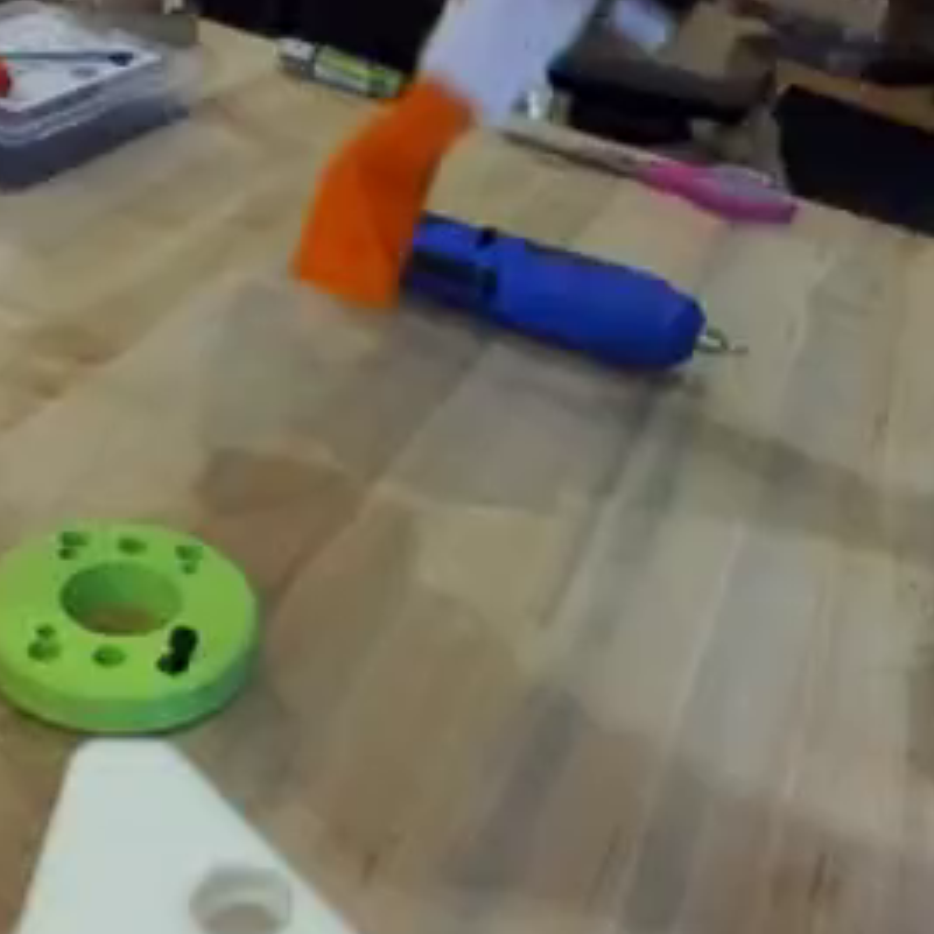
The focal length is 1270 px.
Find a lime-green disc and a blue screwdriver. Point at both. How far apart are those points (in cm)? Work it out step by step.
Lime-green disc: pixel (124, 624), depth ≈ 42.1 cm
Blue screwdriver: pixel (557, 299), depth ≈ 62.6 cm
Offset in the image plane ≈ 23.0 cm
Depth offset = 62.6 - 42.1 = 20.5 cm
Straight-line distance = √(offset in the image plane² + depth offset²) = √(23.0² + 20.5²) = 30.8 cm
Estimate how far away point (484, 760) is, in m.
0.407
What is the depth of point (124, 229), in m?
0.669
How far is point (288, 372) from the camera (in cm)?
58.1
